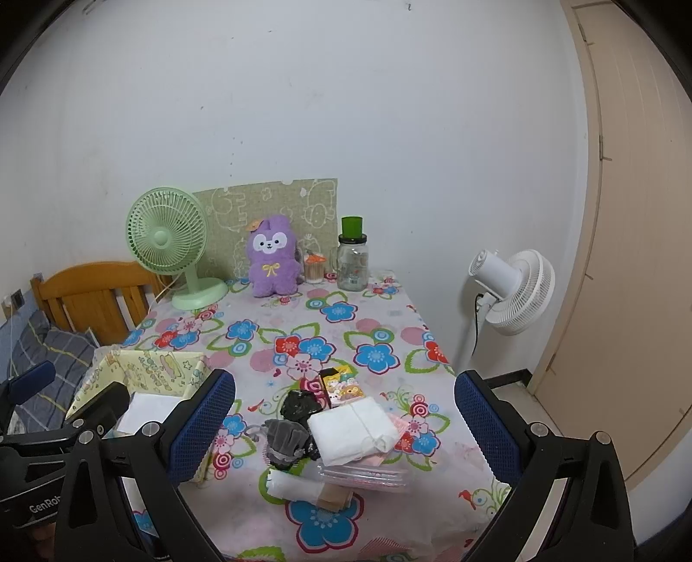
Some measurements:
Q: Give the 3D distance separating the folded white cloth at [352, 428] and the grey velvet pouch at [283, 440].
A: approximately 79 mm
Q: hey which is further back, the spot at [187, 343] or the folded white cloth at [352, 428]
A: the spot at [187, 343]
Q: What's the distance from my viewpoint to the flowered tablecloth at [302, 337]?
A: approximately 519 mm
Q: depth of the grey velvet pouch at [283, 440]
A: approximately 262 mm
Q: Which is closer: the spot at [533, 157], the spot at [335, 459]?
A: the spot at [335, 459]
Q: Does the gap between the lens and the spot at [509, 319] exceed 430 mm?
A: yep
